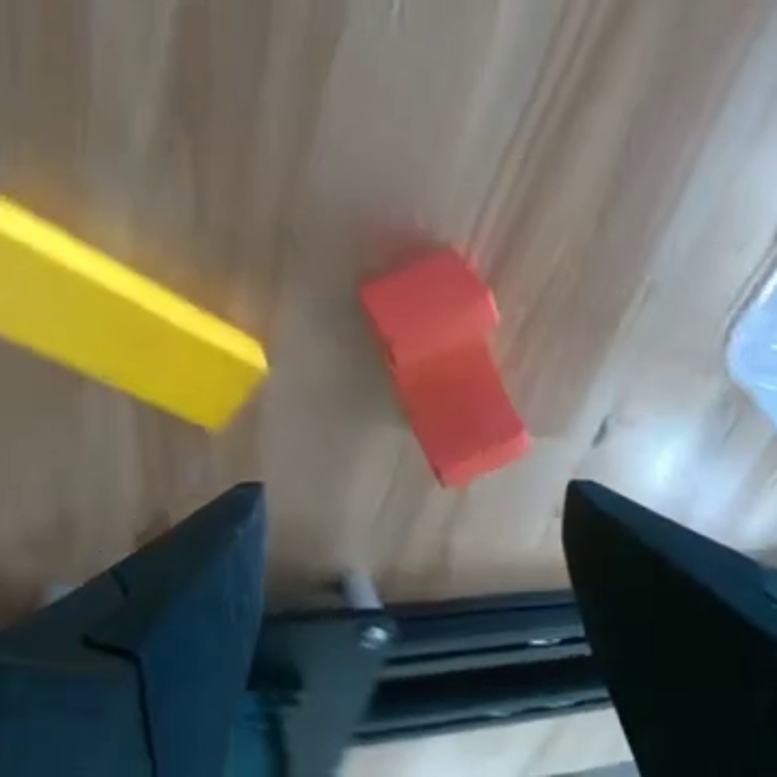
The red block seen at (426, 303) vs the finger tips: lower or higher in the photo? The red block seen at (426, 303) is higher in the photo.
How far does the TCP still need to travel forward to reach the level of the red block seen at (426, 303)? The approach depth from the fingertips to the red block seen at (426, 303) is about 8.8 centimeters.
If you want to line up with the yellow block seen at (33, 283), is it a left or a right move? To grasp the yellow block seen at (33, 283), the jaws have to slide left.
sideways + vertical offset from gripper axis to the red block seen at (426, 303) To face the red block seen at (426, 303) head-on, the hand should translate 0.8 centimeters to the right and 1.2 centimeters up.
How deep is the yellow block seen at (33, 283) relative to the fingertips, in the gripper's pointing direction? Projected onto the approach axis, the distance from the fingertips to the yellow block seen at (33, 283) comes to 5.8 centimeters.
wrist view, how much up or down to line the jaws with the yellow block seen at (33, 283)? For the arm to point straight at the yellow block seen at (33, 283), its up/down shift in the gripper's own frame is 2.3 centimeters up.
